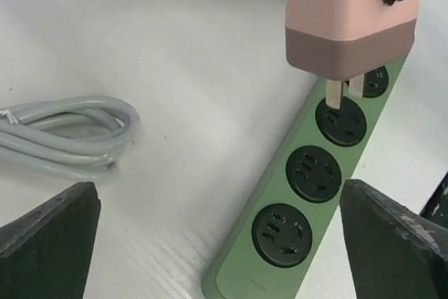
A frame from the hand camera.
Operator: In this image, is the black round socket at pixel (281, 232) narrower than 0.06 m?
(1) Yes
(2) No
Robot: (1) Yes
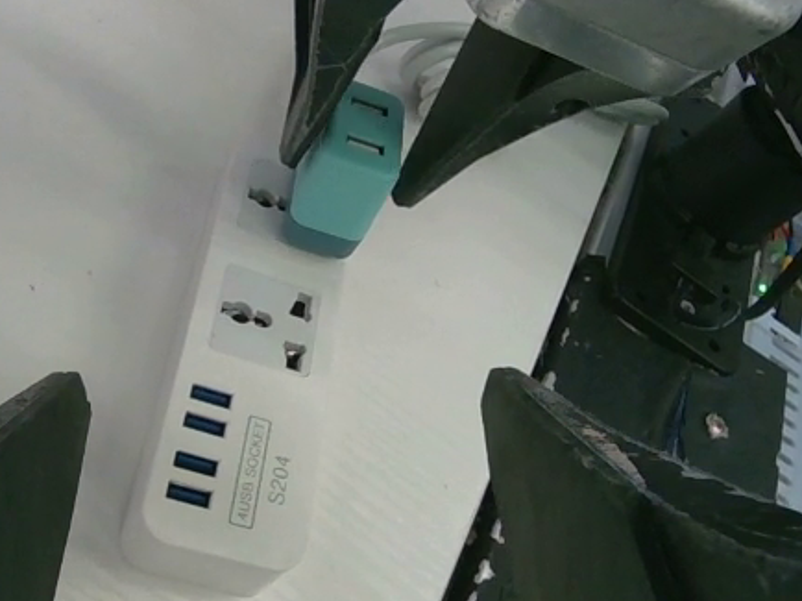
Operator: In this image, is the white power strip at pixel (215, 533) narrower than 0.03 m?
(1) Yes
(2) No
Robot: (2) No
